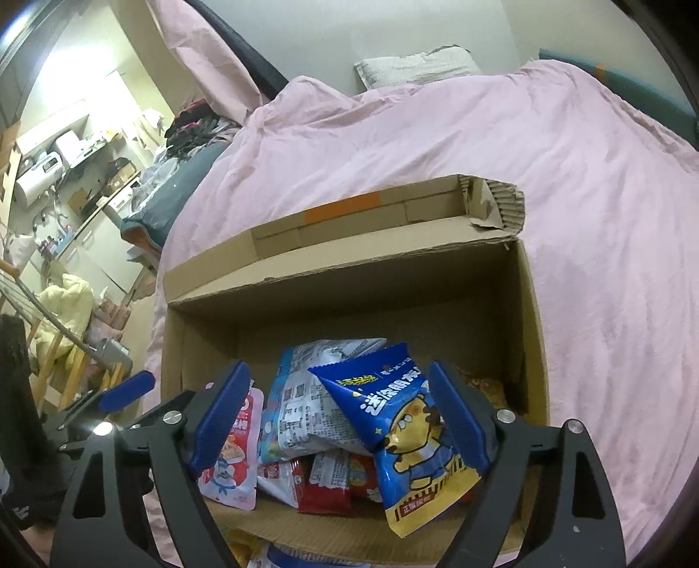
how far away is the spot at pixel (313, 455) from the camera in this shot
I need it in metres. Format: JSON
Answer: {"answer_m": 0.197}
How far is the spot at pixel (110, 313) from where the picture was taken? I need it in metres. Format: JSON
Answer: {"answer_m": 1.589}
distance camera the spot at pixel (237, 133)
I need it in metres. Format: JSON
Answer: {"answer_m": 0.699}
